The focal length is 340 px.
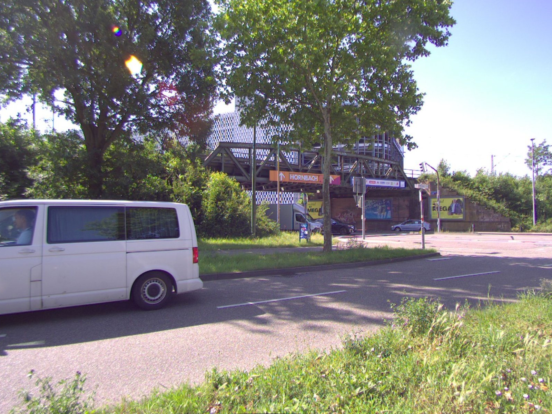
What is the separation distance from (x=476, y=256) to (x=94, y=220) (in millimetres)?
13742

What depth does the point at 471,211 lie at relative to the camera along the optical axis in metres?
41.3

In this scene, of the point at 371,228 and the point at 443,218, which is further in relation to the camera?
the point at 443,218

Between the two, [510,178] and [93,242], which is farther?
[510,178]

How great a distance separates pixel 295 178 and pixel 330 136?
20041 millimetres

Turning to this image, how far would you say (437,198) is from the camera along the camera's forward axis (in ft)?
140

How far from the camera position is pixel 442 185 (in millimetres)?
42763

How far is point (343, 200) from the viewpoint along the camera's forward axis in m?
48.0

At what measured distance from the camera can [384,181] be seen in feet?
138

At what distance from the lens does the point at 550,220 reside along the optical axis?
3923 centimetres

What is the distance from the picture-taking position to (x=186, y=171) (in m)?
24.1

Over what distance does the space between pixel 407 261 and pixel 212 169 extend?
19.6 meters

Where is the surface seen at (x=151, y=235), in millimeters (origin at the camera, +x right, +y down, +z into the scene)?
(-2216, 487, 5969)

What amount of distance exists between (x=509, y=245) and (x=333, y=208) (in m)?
29.2

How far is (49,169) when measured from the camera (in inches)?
675

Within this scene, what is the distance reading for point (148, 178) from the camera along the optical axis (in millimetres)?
22497

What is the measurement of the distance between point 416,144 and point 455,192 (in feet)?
101

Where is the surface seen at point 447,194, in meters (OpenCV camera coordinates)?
(20.99, -1.44, 42.14)

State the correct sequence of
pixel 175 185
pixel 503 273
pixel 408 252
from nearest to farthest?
pixel 503 273, pixel 408 252, pixel 175 185

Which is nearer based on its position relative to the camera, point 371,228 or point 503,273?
point 503,273

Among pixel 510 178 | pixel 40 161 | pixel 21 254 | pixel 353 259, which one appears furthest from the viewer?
pixel 510 178

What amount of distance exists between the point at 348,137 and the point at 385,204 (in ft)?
96.5

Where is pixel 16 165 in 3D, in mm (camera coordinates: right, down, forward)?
(-16171, -2483, 20826)
